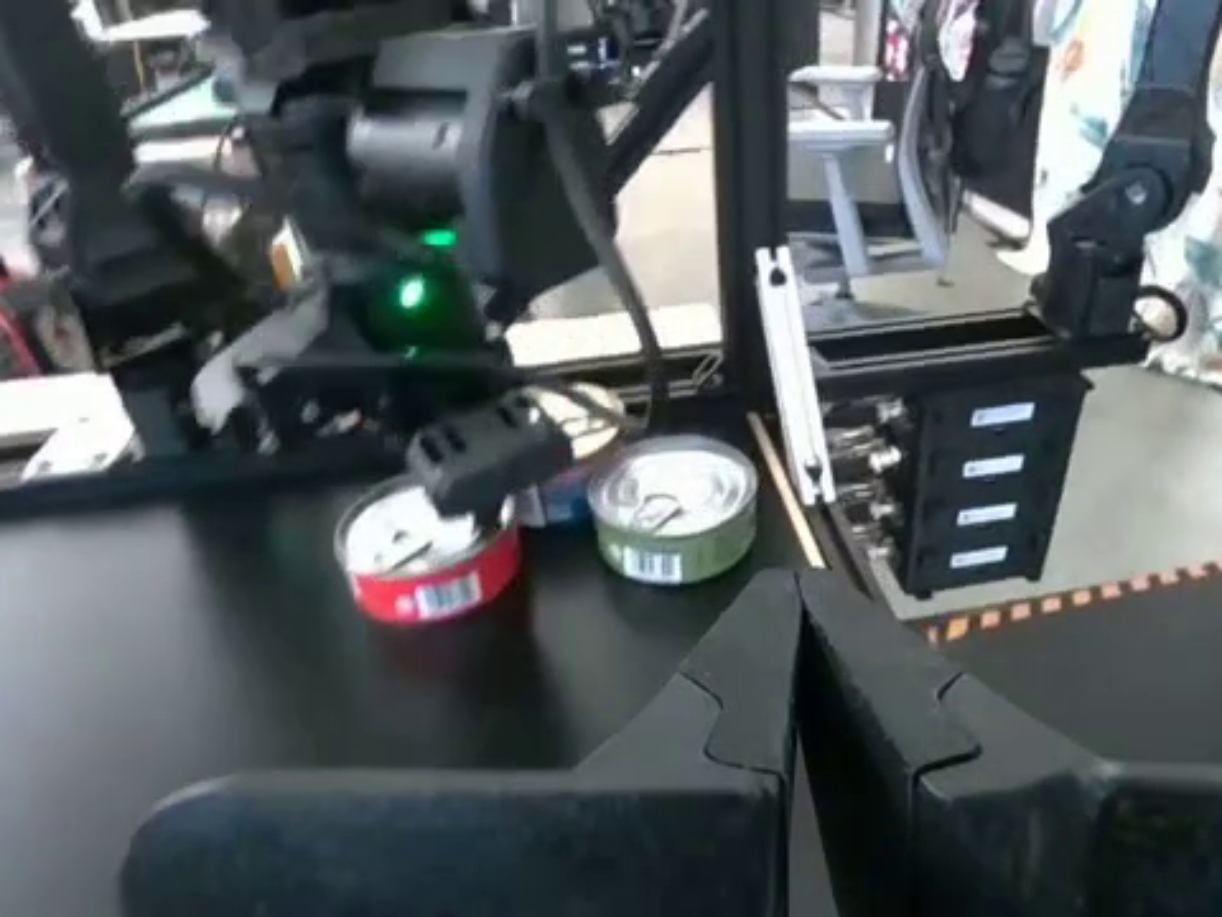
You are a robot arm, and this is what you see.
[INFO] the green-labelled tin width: 3.3 inches
